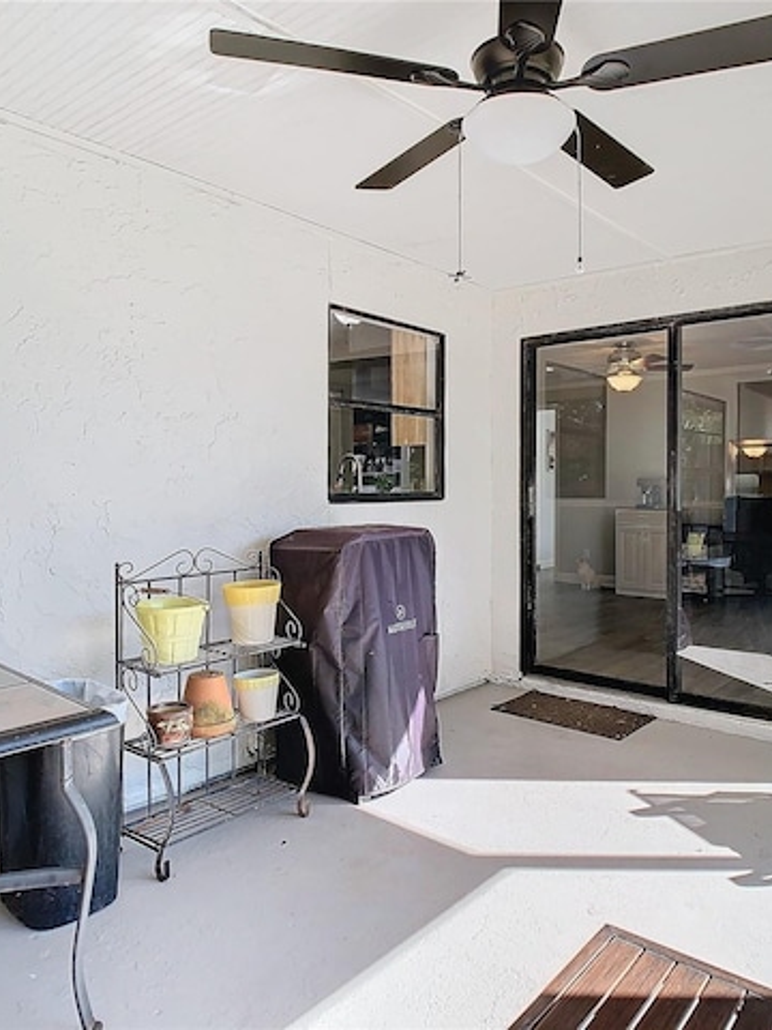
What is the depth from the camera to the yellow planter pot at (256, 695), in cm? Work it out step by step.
Edge pixels: (256, 668), (256, 724)
True span across the line of sight ≈ 22.7 cm
Apparent span = 724 - 668 = 56 px
Focal length ≈ 730 px
Depth = focal length · true span / apparent span = 730 · 22.7 / 56 = 295.9 cm
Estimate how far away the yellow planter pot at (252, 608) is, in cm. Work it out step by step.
Edge pixels: (251, 578), (251, 646)
True span across the line of sight ≈ 27.4 cm
Apparent span = 646 - 578 = 68 px
Depth = focal length · true span / apparent span = 730 · 27.4 / 68 = 294.1 cm
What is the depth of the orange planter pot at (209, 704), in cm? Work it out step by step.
Edge pixels: (209, 669), (209, 739)
True span across the line of sight ≈ 27.1 cm
Apparent span = 739 - 669 = 70 px
Depth = focal length · true span / apparent span = 730 · 27.1 / 70 = 282.6 cm
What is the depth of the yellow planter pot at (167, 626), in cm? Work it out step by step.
Edge pixels: (135, 610), (207, 610)
True span across the line of sight ≈ 26.3 cm
Apparent span = 207 - 135 = 72 px
Depth = focal length · true span / apparent span = 730 · 26.3 / 72 = 266.7 cm
